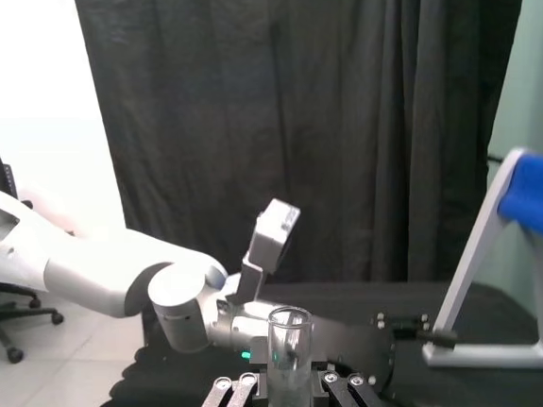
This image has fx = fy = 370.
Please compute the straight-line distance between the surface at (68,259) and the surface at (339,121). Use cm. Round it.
88 cm.

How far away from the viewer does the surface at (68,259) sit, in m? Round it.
0.42 m.

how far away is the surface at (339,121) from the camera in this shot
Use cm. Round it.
112 cm.

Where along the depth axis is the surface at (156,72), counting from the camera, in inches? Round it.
49 in.

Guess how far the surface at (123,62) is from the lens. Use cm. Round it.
127 cm.

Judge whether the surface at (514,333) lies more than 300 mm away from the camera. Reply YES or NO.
YES.

